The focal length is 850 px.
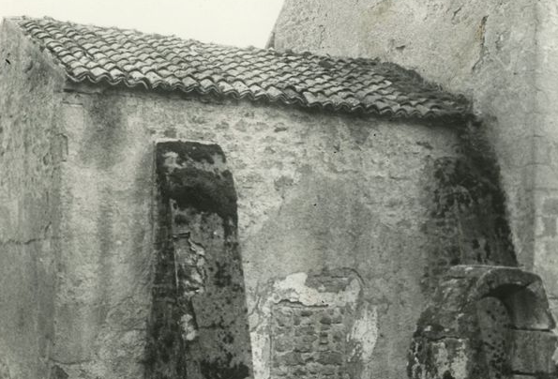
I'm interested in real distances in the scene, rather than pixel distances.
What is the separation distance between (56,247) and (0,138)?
9.26ft

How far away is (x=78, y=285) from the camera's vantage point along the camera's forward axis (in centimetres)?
824

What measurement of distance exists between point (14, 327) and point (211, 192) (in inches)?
116

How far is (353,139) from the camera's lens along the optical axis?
9.91 m

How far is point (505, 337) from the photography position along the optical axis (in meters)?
9.17

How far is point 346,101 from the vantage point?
979 centimetres

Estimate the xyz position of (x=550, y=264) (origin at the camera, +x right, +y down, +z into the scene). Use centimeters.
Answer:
(311, 85, 971)

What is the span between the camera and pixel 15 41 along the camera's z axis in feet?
33.3

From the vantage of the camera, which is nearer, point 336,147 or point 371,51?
point 336,147

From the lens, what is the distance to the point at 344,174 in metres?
9.78

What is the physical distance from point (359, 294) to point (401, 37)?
4.45 metres

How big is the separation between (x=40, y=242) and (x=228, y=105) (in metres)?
2.45

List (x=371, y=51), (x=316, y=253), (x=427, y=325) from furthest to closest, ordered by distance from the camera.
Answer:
1. (x=371, y=51)
2. (x=316, y=253)
3. (x=427, y=325)

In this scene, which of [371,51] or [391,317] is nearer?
[391,317]

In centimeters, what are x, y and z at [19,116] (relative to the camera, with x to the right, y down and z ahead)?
(-297, -83, 979)

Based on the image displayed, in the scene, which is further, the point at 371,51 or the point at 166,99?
the point at 371,51

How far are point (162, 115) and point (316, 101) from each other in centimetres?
179

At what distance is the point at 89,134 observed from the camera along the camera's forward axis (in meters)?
8.53

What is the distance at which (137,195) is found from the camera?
8664 mm

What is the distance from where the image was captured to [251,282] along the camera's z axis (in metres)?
9.12

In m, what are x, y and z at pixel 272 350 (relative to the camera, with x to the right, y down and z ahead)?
(-0.07, 1.74, 9.18)

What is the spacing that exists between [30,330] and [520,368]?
5018mm

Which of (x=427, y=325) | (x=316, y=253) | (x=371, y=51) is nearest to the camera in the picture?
(x=427, y=325)
